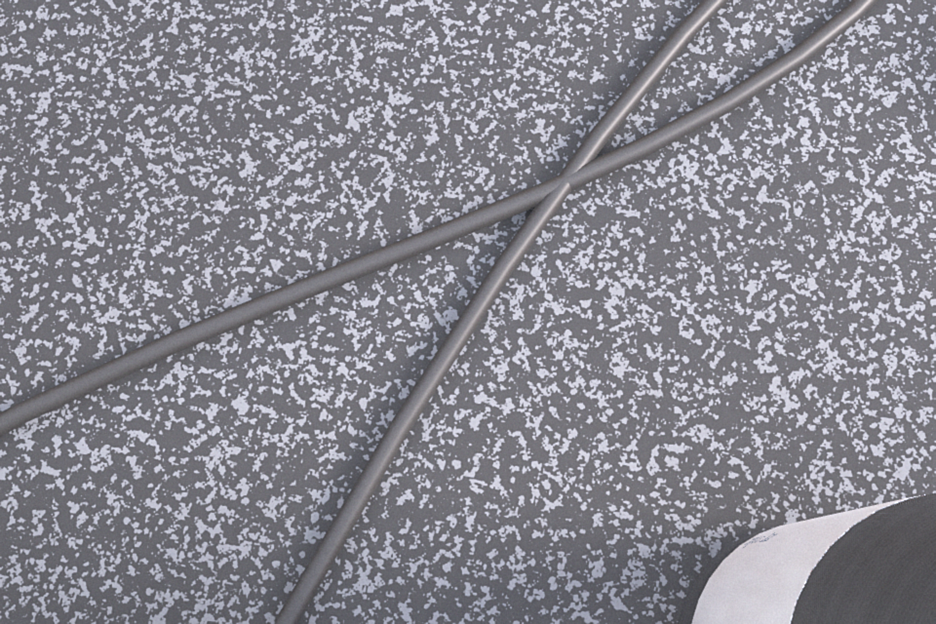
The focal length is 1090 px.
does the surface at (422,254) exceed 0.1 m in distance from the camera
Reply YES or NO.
YES
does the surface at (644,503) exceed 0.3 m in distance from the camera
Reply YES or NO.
NO
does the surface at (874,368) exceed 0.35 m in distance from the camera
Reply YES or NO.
NO
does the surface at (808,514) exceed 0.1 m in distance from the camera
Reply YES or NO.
YES
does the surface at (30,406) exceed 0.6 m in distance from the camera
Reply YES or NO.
NO
